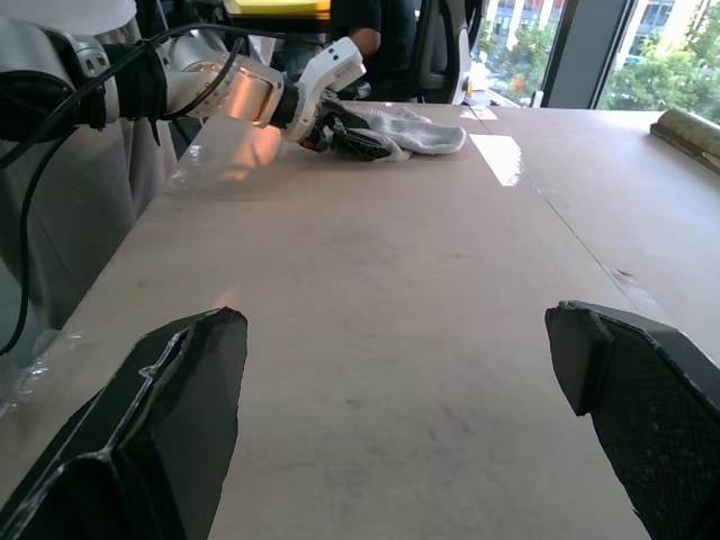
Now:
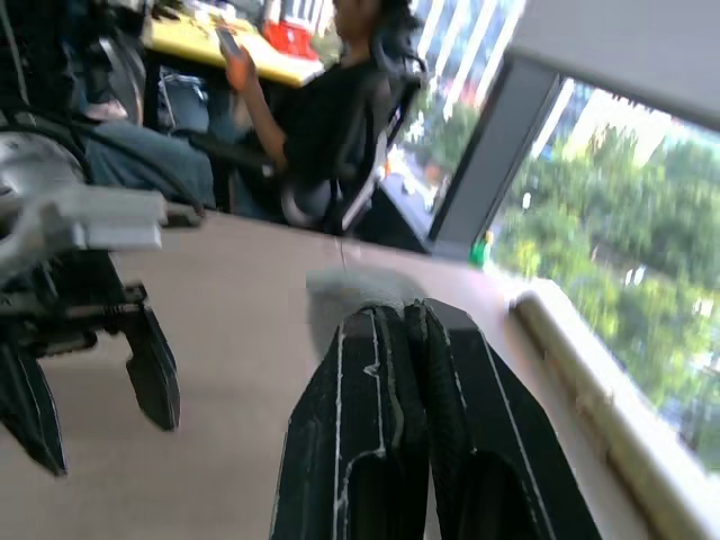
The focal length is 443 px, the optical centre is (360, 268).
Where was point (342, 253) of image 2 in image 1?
[473, 111]
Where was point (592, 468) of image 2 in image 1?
out of view
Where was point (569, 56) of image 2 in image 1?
out of view
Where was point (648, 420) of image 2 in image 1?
out of view
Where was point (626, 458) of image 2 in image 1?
out of view
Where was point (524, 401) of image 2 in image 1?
on the gripper
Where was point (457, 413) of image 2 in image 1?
on the gripper
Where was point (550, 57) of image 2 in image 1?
out of view
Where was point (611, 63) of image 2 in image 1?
out of view
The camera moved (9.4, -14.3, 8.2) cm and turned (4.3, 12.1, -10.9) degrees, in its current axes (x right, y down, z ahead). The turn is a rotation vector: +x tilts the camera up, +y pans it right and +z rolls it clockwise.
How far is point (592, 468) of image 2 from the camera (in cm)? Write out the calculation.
Match in image 1: out of view, so can't triangulate
Depth by eye: about 44.0 cm
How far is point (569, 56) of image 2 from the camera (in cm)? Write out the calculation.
Match in image 1: out of view, so can't triangulate
Depth by eye: about 96.1 cm
